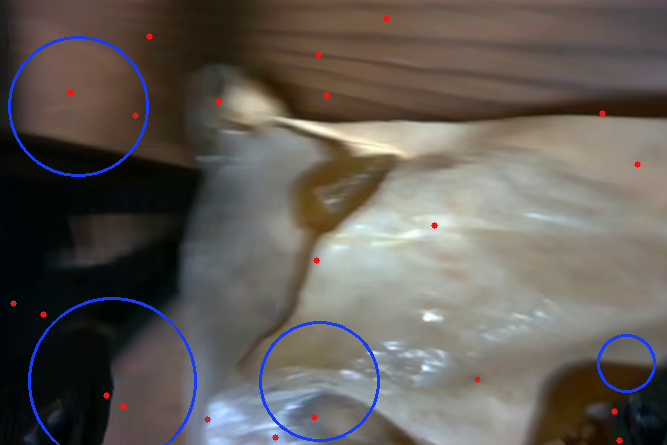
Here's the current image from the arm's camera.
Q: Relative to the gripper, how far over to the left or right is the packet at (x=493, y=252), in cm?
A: Right by 2.8 centimetres
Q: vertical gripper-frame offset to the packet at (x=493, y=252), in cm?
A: Up by 1.0 centimetres
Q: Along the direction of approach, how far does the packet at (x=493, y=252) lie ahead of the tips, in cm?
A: Roughly 2.1 centimetres
